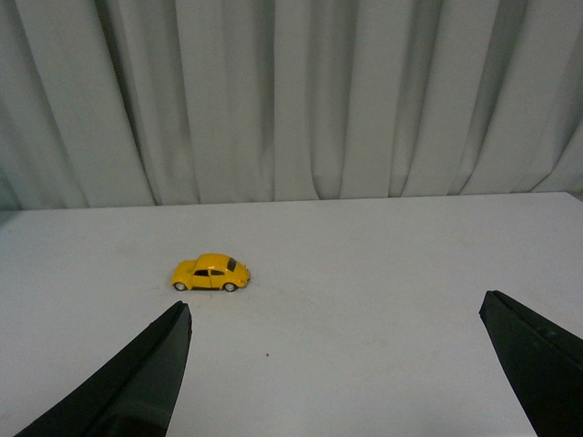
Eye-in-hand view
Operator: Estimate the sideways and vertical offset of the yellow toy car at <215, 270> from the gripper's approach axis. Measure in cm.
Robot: Left by 10.7 cm / down by 21.7 cm
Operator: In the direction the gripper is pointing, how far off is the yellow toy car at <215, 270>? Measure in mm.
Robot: Approx. 296 mm
